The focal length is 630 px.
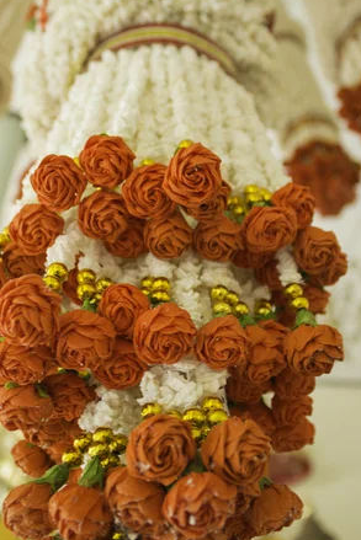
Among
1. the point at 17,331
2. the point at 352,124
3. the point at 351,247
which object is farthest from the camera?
the point at 351,247

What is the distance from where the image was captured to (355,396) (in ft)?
9.12

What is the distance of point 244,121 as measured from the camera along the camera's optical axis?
0.61 meters

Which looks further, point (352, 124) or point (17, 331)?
point (352, 124)

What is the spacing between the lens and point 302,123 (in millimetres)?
1328

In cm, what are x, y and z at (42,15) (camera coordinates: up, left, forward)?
(30, 16, 71)

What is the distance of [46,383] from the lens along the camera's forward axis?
1.46 feet

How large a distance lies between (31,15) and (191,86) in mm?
283

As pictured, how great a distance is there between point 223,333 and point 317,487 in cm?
219

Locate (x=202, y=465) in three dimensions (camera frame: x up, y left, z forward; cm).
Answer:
(-12, -1, 38)

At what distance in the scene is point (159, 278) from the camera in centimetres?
48

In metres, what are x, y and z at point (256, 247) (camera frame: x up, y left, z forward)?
(0.02, -0.06, 0.50)

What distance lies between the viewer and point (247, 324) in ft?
1.54

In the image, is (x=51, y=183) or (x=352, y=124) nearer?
(x=51, y=183)

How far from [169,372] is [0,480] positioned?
130 cm

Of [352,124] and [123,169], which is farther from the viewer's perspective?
[352,124]

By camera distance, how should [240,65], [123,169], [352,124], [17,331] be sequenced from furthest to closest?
[352,124], [240,65], [123,169], [17,331]

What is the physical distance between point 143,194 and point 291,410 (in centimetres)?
20

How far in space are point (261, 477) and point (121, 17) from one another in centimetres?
49

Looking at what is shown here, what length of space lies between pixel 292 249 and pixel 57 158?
20 cm

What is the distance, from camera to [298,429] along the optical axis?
1.69 ft

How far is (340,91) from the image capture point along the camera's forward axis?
1.03 metres

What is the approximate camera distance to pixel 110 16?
67 cm
